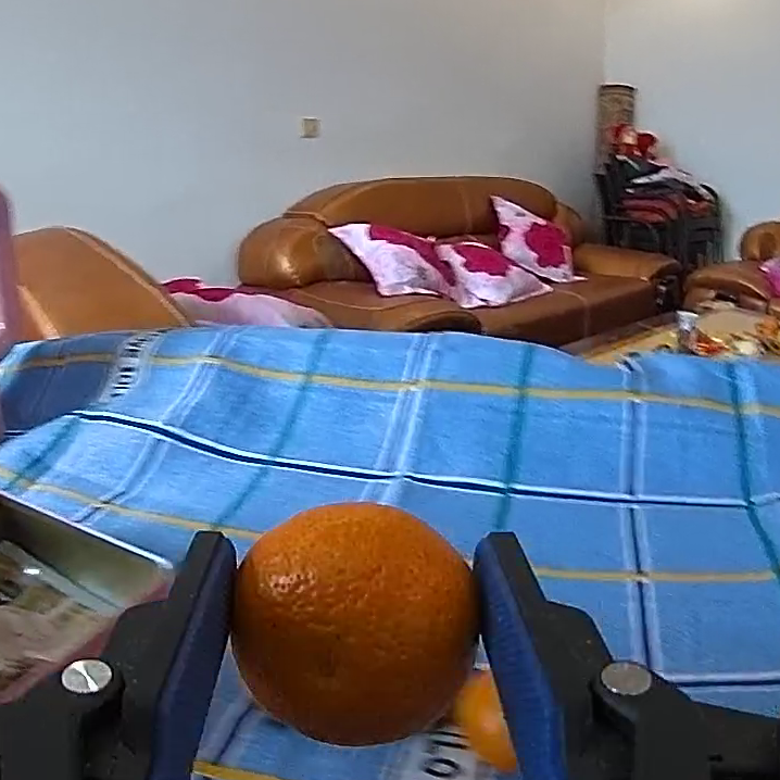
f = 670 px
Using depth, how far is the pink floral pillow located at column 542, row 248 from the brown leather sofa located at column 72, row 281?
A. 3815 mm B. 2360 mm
B. 2360 mm
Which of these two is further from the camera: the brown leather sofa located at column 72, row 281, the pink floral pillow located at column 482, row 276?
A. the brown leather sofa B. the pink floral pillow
B. the pink floral pillow
